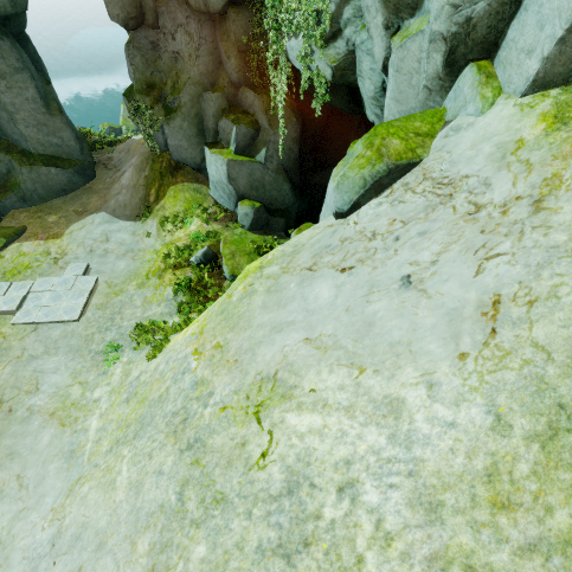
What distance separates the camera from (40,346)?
13.4 meters

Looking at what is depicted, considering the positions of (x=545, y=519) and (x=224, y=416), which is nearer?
(x=545, y=519)

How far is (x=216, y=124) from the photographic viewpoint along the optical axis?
16262 mm

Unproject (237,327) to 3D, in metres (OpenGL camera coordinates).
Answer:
(-0.98, -0.89, -7.79)

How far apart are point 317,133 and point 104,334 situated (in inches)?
469

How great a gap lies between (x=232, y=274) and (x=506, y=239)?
10145 millimetres

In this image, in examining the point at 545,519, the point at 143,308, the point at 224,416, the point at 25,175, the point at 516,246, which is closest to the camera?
the point at 545,519

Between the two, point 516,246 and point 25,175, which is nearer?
point 516,246

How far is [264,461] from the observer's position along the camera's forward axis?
5.46 m

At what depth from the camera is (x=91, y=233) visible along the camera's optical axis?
18090 mm

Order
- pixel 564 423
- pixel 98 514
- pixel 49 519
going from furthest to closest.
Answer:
pixel 49 519 > pixel 98 514 > pixel 564 423

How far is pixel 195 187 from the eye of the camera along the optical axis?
17.5 m

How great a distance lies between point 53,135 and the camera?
20072 millimetres

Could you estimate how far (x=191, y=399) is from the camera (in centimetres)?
745

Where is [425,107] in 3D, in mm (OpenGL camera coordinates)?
(2951, 3709, -8174)

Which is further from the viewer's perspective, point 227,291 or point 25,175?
point 25,175

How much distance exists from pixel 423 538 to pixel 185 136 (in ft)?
56.0

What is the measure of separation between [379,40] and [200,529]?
32.3 ft

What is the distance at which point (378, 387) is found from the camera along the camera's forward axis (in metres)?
5.05

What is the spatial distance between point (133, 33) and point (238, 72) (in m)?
5.46

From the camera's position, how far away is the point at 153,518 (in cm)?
609

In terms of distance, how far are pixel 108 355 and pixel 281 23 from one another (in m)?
11.2

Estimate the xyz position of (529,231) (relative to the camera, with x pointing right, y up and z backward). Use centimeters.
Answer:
(324, 70, -496)
